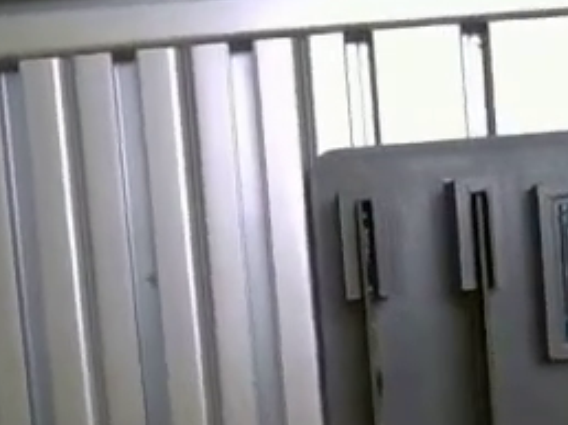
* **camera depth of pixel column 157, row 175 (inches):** 12
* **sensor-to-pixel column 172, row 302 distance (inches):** 12
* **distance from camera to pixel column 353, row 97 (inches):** 12
